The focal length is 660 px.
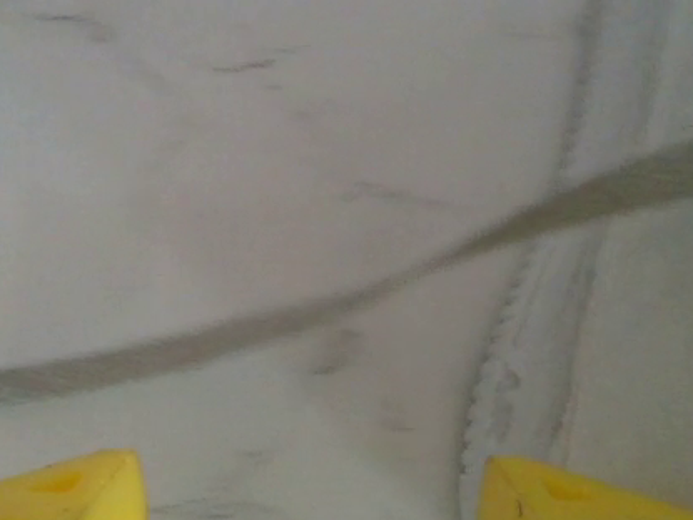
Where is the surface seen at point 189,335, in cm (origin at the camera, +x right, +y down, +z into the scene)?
(-3.4, 1.6, 13.8)

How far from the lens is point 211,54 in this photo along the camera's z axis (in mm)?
157

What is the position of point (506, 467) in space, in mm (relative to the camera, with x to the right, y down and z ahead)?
(21, 27, 86)

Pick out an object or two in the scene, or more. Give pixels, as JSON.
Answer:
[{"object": "thin lace", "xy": [279, 325]}]

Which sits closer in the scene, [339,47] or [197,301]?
[197,301]

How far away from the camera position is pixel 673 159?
160 mm

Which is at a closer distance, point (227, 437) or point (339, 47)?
point (227, 437)

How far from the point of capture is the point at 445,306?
15.1 centimetres

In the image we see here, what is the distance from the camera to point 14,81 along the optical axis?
145 mm

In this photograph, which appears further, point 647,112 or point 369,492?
point 647,112

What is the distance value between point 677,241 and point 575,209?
0.03 metres

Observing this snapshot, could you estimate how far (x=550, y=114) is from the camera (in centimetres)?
17.1

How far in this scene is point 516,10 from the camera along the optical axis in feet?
0.58

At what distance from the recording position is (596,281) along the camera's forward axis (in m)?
0.16

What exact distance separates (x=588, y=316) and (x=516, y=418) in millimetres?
29

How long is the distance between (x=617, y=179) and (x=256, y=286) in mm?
94

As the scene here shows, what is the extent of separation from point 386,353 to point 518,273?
0.125ft

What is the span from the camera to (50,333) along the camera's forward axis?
0.433ft
